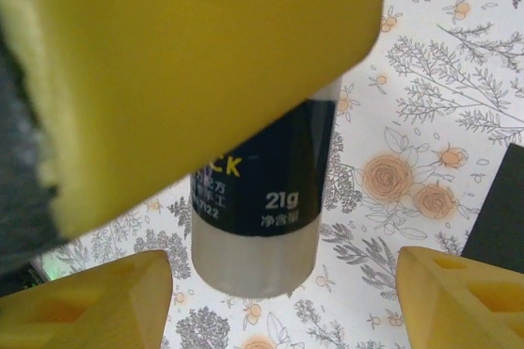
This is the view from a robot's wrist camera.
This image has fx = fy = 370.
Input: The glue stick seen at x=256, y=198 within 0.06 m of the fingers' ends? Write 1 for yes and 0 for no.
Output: 1
